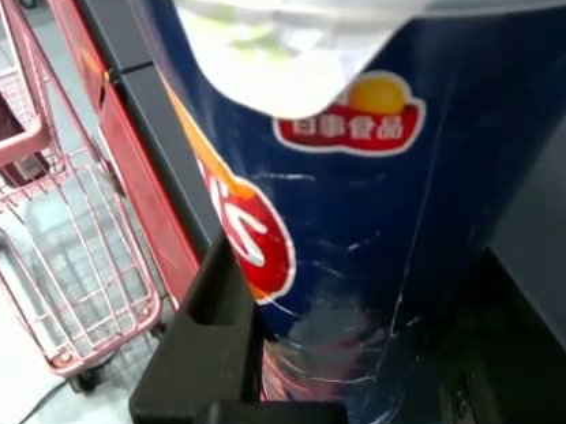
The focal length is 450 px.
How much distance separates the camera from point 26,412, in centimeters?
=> 105.9 centimeters.
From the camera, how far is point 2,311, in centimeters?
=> 119.4 centimeters.
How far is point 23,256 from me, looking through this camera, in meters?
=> 1.263 meters.
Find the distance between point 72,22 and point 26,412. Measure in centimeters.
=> 99.0 centimeters.
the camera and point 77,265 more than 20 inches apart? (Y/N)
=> Y.
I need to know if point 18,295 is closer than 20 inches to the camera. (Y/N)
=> N.
